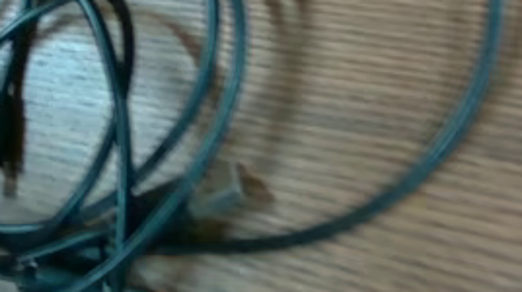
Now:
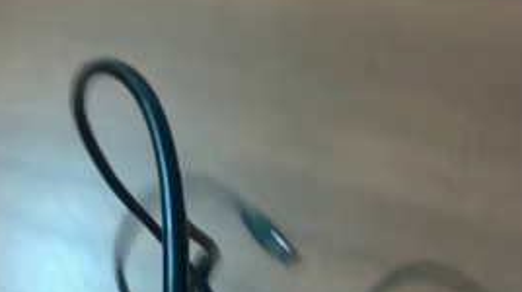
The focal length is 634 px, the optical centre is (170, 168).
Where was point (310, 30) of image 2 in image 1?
out of view
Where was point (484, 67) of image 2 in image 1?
out of view
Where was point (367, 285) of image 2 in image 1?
out of view
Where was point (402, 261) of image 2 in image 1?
out of view
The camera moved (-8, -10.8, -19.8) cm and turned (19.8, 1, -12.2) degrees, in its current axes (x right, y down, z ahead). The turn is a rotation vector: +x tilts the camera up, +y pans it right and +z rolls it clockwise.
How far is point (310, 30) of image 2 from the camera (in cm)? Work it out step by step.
Same point in image 1: out of view, so can't triangulate
Depth by eye ≈ 49.0 cm
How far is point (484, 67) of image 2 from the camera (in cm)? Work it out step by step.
Same point in image 1: out of view, so can't triangulate
Depth by eye ≈ 42.9 cm
